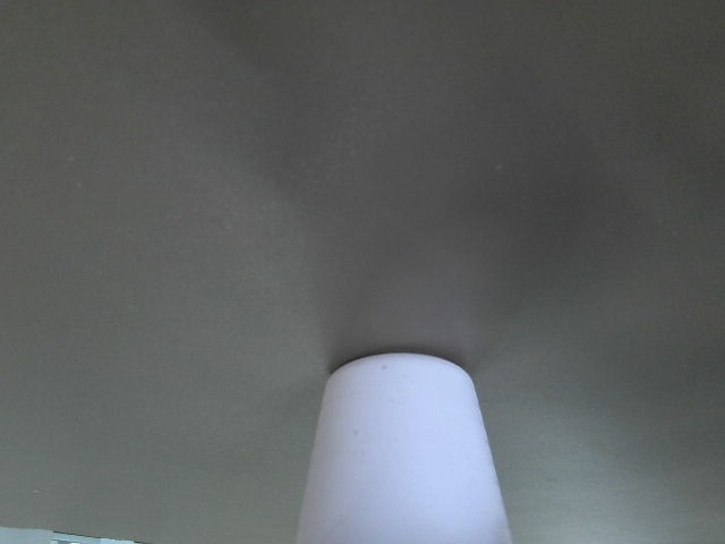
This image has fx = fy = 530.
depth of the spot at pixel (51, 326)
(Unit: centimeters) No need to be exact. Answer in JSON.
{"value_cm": 18}
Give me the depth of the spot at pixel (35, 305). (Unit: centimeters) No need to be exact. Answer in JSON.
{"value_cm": 17}
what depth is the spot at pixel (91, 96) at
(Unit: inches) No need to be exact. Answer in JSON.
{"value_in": 4}
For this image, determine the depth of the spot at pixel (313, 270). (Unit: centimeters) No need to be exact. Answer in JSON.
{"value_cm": 15}
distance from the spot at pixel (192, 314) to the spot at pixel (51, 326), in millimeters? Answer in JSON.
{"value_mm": 52}
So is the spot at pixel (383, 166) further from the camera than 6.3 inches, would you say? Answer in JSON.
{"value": false}
